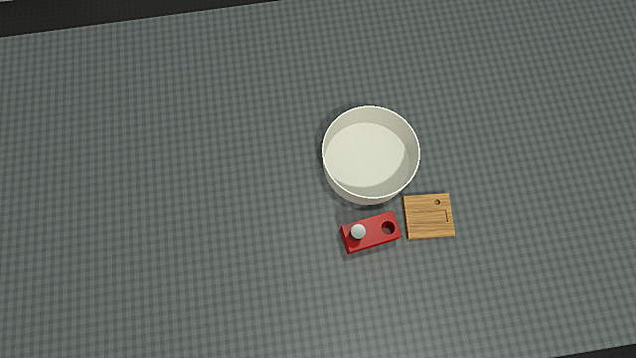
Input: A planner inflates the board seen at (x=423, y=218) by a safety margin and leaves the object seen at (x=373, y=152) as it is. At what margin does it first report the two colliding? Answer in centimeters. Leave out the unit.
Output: 1
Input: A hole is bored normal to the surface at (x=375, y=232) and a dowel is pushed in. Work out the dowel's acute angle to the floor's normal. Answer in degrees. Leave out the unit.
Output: 0
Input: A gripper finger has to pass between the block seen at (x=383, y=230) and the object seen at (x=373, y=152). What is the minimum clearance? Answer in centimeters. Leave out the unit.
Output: 2
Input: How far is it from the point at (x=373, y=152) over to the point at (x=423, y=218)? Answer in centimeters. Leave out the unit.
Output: 14
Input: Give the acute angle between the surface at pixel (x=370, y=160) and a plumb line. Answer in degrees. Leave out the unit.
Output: 90
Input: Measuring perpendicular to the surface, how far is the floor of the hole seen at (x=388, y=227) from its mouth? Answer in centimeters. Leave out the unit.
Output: 3
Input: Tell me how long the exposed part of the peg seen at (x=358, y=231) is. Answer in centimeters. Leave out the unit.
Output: 4
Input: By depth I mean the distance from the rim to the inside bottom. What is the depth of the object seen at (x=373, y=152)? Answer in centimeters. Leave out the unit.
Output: 6
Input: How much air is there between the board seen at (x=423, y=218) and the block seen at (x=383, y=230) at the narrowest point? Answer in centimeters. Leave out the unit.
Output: 2
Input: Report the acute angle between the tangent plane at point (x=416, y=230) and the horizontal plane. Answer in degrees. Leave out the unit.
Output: 0
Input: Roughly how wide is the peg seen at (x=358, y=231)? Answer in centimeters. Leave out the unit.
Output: 2
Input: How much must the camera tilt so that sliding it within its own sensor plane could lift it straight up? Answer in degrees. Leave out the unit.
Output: 75
